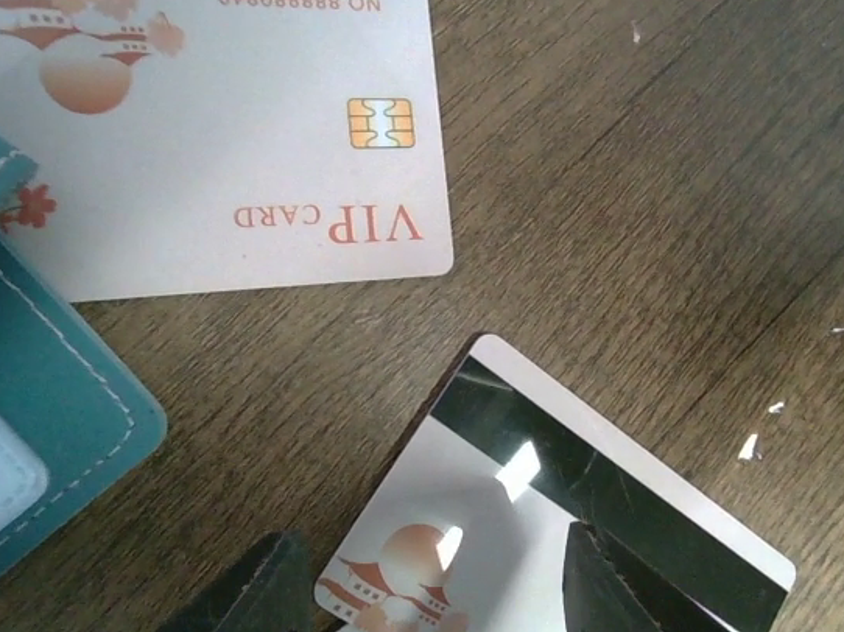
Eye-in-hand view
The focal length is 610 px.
What lateral offset do the fingertips have to make up to be aligned with the white card seen at x=229, y=126 (millimetres)? A rough figure will do. Use a full sentence.
The side-to-side move that centers the gripper on the white card seen at x=229, y=126 is 34 mm to the left.

From the fingertips, how far forward (along the gripper axis) is the white card seen at x=229, y=126 (millimetres)? A rough figure will do. Use a full sentence.
Looking down the gripper's axis, the fingertips are behind the white card seen at x=229, y=126 by 33 mm.

